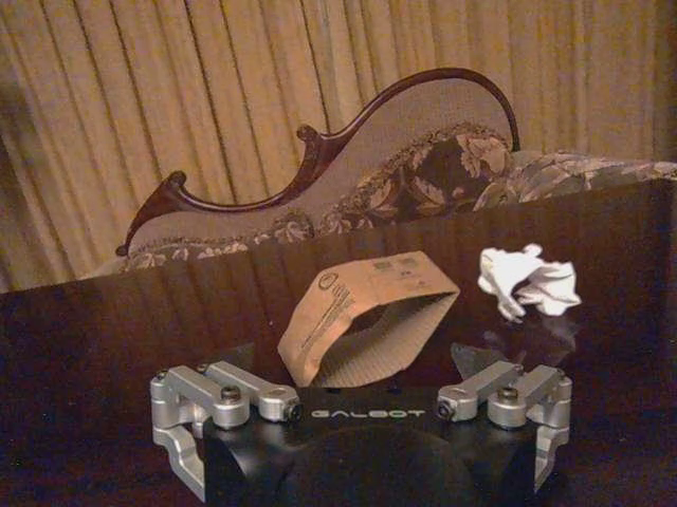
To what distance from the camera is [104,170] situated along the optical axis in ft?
7.215

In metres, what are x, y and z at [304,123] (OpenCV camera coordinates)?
(-0.149, -0.674, 2.077)

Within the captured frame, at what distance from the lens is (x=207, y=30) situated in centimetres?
198.0

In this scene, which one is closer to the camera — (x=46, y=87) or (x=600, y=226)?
(x=600, y=226)

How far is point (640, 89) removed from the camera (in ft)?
6.655

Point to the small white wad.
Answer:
(528,279)

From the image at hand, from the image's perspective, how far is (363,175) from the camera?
1.558 meters

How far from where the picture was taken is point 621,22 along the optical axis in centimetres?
194.8

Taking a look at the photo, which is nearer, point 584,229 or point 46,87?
point 584,229

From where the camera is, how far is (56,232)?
2.287m

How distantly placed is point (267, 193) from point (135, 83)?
0.843 m

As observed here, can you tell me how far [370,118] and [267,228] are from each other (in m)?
0.583

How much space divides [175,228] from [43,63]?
122.7 cm

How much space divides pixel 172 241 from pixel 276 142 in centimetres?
87.7

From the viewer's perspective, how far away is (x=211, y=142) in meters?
2.139

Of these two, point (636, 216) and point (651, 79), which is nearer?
point (636, 216)

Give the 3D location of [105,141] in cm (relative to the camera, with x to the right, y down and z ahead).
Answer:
(-119.6, -60.8, 215.0)

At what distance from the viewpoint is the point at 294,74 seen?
2015 millimetres
